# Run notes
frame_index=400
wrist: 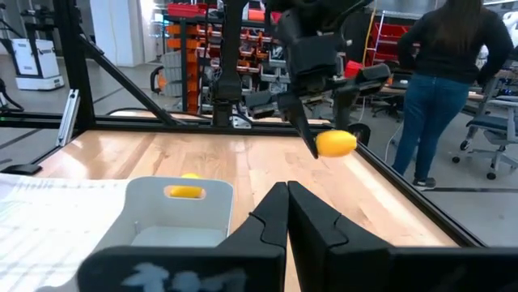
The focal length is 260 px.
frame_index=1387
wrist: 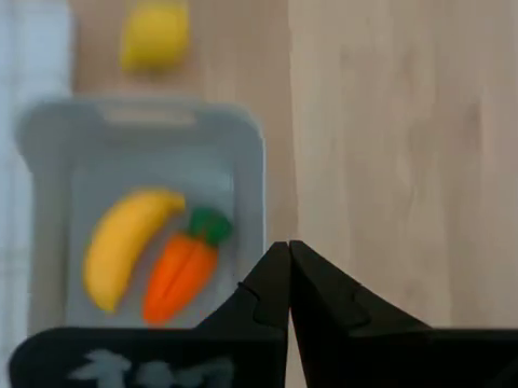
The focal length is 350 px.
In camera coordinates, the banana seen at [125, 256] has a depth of 0.8 ft.
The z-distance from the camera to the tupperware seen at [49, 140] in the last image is 0.7 ft.
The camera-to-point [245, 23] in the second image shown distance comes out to 1.0 ft.
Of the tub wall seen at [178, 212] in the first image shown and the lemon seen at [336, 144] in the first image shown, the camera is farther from the tub wall.
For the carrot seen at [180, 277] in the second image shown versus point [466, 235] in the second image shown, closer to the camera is the carrot seen at [180, 277] in the second image shown.
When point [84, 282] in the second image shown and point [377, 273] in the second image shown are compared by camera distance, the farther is point [377, 273] in the second image shown.
